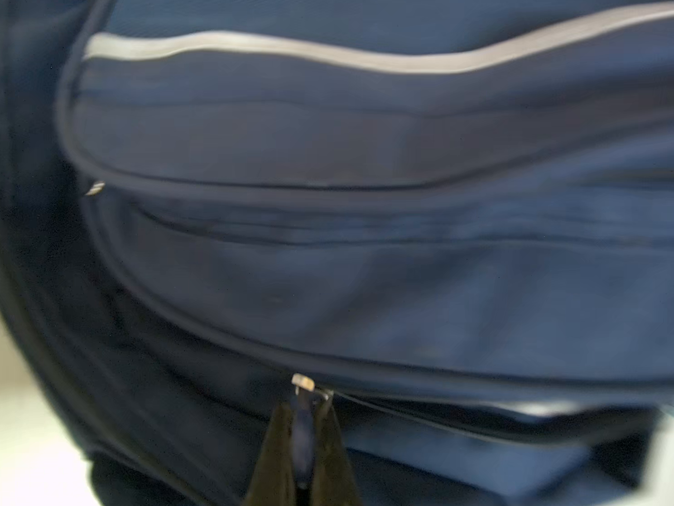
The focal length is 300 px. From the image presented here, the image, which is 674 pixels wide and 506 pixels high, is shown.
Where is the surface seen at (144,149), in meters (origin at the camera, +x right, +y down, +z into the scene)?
(-0.068, -0.034, 0.099)

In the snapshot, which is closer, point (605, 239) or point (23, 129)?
point (605, 239)

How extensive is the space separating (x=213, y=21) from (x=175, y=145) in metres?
0.046

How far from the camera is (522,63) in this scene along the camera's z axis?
0.094 metres

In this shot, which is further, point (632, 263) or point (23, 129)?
point (23, 129)

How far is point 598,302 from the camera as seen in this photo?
0.287 feet

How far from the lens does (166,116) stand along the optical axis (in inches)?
4.00

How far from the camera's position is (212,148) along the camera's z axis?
99 millimetres

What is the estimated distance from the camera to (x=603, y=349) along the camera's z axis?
87 millimetres

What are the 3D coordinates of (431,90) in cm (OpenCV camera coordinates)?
(2.9, -4.8, 9.8)

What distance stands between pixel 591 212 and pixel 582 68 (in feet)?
0.126

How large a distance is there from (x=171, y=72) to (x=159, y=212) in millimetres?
49

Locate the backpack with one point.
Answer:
(387, 280)

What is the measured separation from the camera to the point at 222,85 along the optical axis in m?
0.103

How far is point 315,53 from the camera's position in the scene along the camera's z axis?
102 mm

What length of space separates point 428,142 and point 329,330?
0.207 ft

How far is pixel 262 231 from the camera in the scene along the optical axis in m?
0.101
